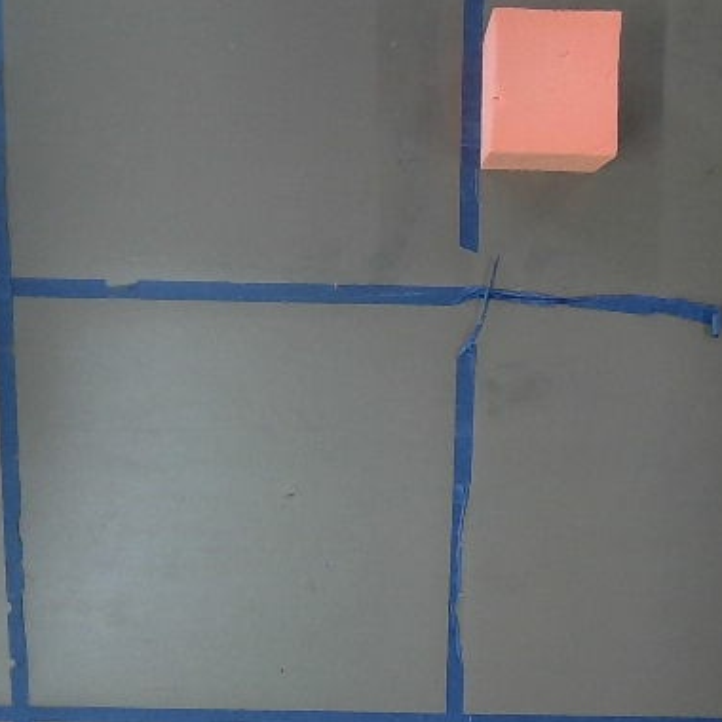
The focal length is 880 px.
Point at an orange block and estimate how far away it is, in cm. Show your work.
Pixel: (548, 59)
Opposite edges: (484, 88), (617, 92)
Span in pixels = √((617 − 484)² + (92 − 88)²) = 133 px
Physical span ≈ 5.9 cm
Distance from the camera = focal length × physical span ÷ span in pixels = 880 × 5.9 ÷ 133 = 39.0 cm
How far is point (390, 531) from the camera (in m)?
0.48
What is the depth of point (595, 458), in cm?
47.7
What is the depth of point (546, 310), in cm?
46.5
